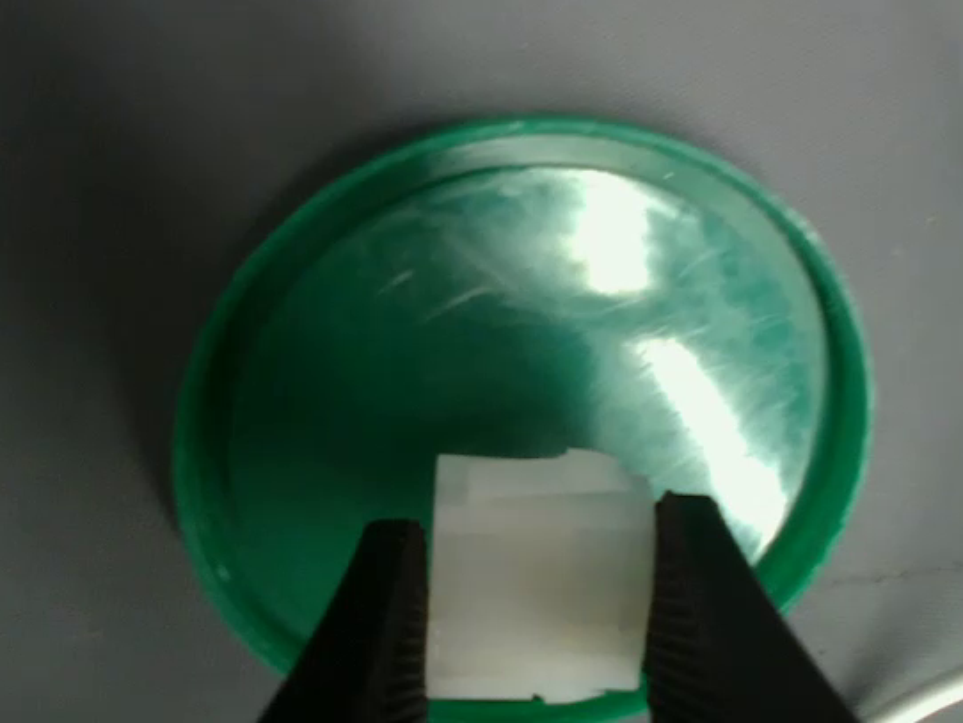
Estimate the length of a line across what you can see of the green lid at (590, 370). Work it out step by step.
True size: about 8.3 cm
Edges: (176, 420), (860, 338)
Apparent size = sqrt((860 - 176)^2 + (420 - 338)^2) = 689 px
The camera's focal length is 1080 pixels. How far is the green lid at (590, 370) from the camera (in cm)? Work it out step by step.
Distance = focal length * true size / apparent size = 1080 * 8.3 / 689 = 13.0 cm
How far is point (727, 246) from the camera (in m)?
0.127
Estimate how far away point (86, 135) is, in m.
0.118
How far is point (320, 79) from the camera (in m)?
0.117
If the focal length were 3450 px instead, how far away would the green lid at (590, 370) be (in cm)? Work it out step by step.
Distance = focal length * true size / apparent size = 3450 * 8.3 / 689 = 41.6 cm
